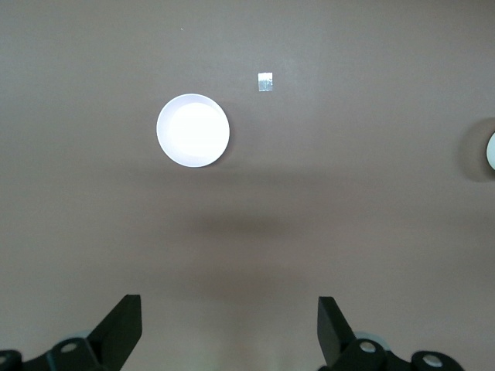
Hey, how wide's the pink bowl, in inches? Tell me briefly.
The pink bowl: about 5.0 inches.
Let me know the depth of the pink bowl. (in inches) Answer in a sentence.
I'd say 21.0 inches.
